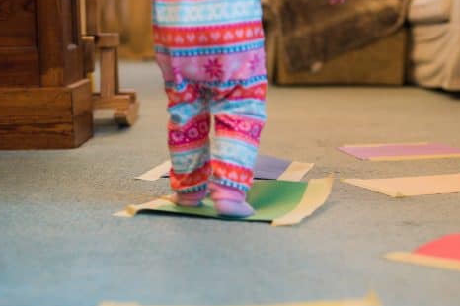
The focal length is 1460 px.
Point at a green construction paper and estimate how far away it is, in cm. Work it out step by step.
Location: (257, 197)
Edge pixels: (140, 211), (304, 191)
Size in pixels = sqrt((304 - 140)^2 + (211 - 191)^2) = 165 px
Real size: about 24.5 cm
Depth = focal length * real size / size in pixels = 1460 * 24.5 / 165 = 216.8 cm
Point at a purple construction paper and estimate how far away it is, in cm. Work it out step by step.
Location: (266, 168)
Edge pixels: (162, 176), (290, 165)
Size in pixels = sqrt((290 - 162)^2 + (176 - 165)^2) = 128 px
Real size: about 21.7 cm
Depth = focal length * real size / size in pixels = 1460 * 21.7 / 128 = 247.5 cm
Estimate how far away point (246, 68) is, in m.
2.038
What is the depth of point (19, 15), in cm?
266.4
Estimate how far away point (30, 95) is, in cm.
266.8
